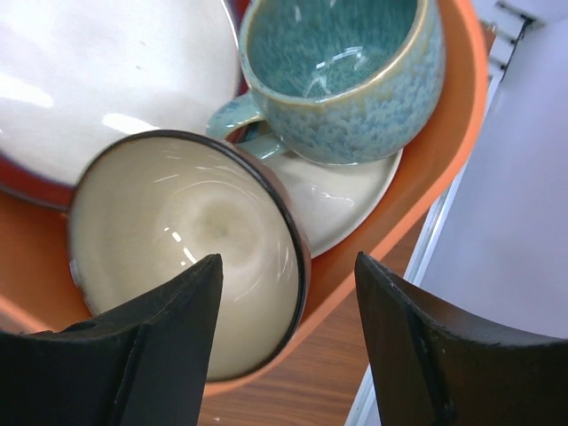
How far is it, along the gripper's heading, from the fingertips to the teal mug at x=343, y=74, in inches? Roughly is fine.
6 inches

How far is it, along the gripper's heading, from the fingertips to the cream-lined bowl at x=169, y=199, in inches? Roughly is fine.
2 inches

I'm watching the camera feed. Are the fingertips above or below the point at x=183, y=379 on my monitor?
Above

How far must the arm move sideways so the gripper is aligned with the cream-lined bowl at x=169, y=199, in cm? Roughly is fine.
Left by 7 centimeters

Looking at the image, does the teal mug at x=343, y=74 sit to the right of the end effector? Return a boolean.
True

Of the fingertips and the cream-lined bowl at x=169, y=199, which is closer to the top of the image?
The cream-lined bowl at x=169, y=199

